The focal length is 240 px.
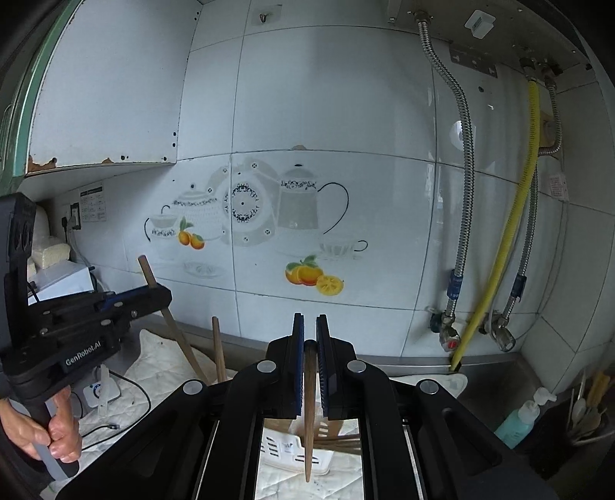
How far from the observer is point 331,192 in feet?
1.140

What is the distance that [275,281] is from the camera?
1.348 ft

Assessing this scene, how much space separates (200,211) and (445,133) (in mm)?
440

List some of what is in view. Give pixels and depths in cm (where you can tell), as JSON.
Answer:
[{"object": "white appliance", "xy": [62, 281]}, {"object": "yellow hose", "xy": [507, 231], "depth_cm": 24.9}, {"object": "teal soap bottle", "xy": [523, 415]}, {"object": "holder", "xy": [296, 450], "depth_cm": 24.7}, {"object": "quilted white cloth", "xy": [162, 369], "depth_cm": 46.1}]

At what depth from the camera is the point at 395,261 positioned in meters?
0.362

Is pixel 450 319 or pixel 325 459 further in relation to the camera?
pixel 450 319

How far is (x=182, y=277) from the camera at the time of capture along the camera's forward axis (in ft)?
1.475

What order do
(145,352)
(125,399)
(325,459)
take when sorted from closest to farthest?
(325,459) < (125,399) < (145,352)

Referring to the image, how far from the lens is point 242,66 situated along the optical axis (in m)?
0.299

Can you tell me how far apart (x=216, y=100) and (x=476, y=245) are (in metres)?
0.513

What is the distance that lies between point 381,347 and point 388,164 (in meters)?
0.326

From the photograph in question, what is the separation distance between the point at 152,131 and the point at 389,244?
438 mm

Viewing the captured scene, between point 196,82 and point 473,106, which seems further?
point 196,82

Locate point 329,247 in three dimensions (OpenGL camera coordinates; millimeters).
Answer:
(36, 23, -375)

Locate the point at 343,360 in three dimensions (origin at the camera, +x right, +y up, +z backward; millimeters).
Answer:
(15, -39, -88)

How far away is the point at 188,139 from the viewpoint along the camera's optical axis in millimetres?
356

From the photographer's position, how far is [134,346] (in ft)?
1.738

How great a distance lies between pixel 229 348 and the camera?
1.467ft
